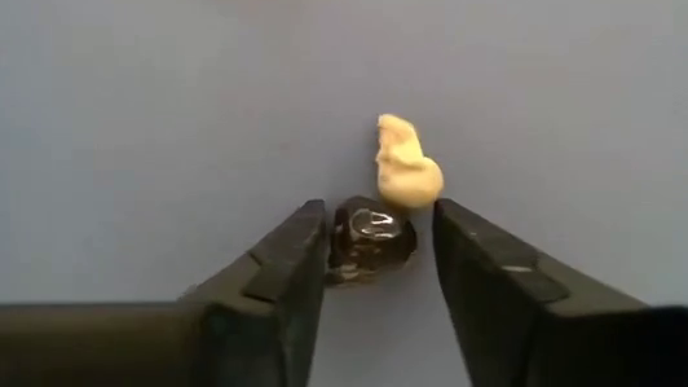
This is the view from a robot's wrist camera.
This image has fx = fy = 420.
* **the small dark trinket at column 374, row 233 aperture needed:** 2 centimeters.
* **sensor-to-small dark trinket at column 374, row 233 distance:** 10 centimeters.
